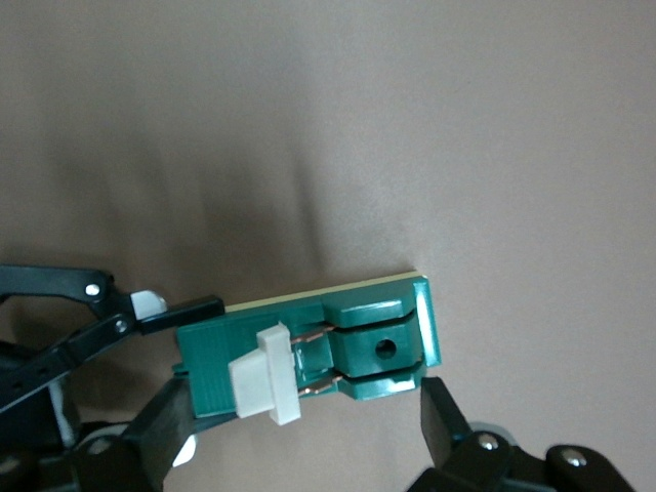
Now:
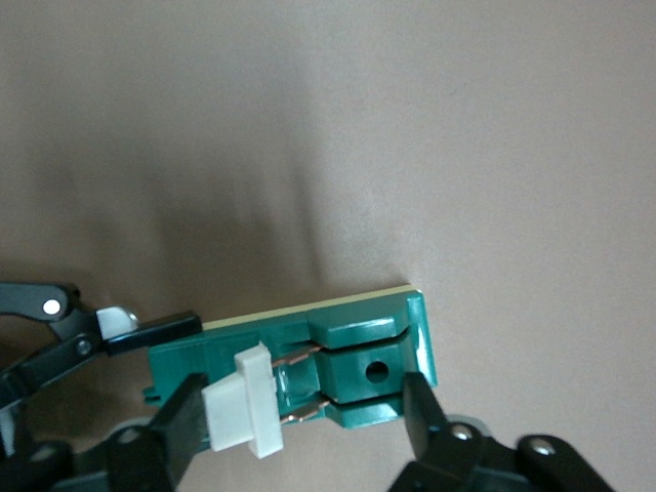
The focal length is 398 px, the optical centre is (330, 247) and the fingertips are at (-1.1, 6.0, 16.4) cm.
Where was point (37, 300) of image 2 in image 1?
[80, 284]
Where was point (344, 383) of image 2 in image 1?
[356, 359]
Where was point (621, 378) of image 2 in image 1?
[616, 360]
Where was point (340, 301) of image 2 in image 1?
[352, 286]
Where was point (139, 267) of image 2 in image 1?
[165, 254]
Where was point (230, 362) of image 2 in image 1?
[252, 340]
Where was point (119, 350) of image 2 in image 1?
[152, 329]
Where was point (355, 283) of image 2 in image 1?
[365, 269]
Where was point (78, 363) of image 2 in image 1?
[116, 340]
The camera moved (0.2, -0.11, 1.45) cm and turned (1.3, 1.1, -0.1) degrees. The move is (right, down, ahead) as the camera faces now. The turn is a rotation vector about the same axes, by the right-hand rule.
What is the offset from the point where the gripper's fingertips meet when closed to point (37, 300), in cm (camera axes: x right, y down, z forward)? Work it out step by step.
In image 1: (80, 284)
Lens distortion: small
Without the rotation = (80, 284) rotated by (-1.3, -1.1, 0.1) degrees = (69, 293)
Disparity in x = 69 − 37 = 32 px
Pixels from centre = 69 − 330 = -261 px
Depth = (focal length × move right − pixels from centre × move ahead) / disparity = (398 × 0.2 − (-261) × 1.45) / 32 = (79.6 − (-378.45)) / 32 = 458.05 / 32 = 14.3 cm
Right of the camera ≈ -10.7 cm
Down from the camera ≈ 1.9 cm
From the fingertips = (right, down, depth) − fingertips = (-10.7, 1.9, 14.3) − (-1.1, 6.0, 16.4) = (-9.6, -4.1, -2.1) cm
Between the fingers? no
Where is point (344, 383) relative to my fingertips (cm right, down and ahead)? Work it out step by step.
In image 1: (356, 359)
Lens distortion: small
Without the rotation = (356, 359) rotated by (-1.3, -1.1, 0.1) degrees = (348, 369)
Disparity in y = 369 − 383 = -14 px
Pixels from centre = 369 − 247 = 122 px
Depth = (focal length × move down − pixels from centre × move ahead) / disparity = (398 × (-0.11) − 122 × 1.45) / (-14) = (-43.78 − 176.9) / (-14) = -220.68 / (-14) = 15.8 cm
Right of the camera = (x − centre x) × depth / focal length = (344 − 330) × 15.8 / 398 = 0.6 cm
Down from the camera = (y − centre y) × depth / focal length = (383 − 247) × 15.8 / 398 = 5.4 cm
From the fingertips = (right, down, depth) − fingertips = (0.6, 5.4, 15.8) − (-1.1, 6.0, 16.4) = (1.7, -0.6, -0.6) cm
Between the fingers? yes
